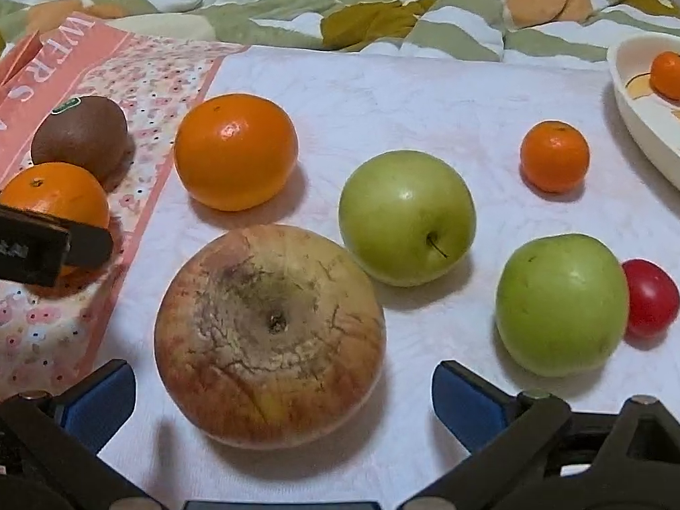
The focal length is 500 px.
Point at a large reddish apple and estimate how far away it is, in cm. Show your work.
Pixel: (269, 335)
Opposite edges: (180, 409), (357, 268)
Apparent size = √((357 − 180)² + (409 − 268)²) = 226 px
Actual size ≈ 6.7 cm
Distance = focal length × actual size / apparent size = 500 × 6.7 / 226 = 14.8 cm
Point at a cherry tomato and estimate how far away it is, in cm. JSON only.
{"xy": [649, 296], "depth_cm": 16.4}
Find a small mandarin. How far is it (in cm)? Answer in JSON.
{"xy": [554, 155], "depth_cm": 21.5}
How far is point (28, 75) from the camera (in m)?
0.354
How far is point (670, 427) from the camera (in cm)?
6.5
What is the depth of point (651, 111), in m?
0.259
